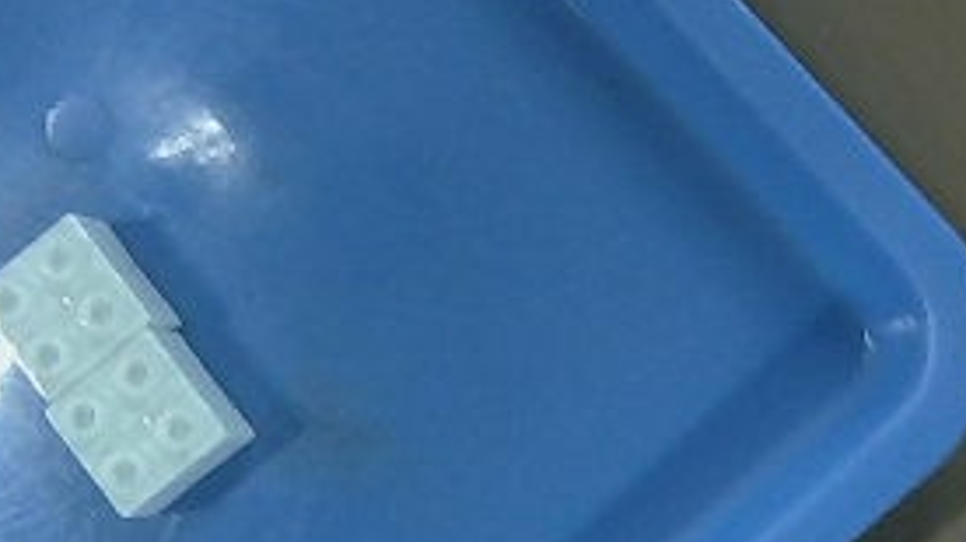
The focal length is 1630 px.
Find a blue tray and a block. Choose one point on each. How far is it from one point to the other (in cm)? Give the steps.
Blue tray: pixel (586, 323), depth ~ 38.5 cm
Block: pixel (148, 424), depth ~ 37.5 cm
Gap in the image plane ~ 10.3 cm
Depth gap = 38.5 - 37.5 = 1.0 cm
Distance = sqrt(gap in the image plane**2 + depth gap**2) = sqrt(10.3**2 + 1.0**2) = 10.3 cm
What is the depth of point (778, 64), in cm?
34.8
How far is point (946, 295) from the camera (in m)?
0.345
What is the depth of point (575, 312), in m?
0.385
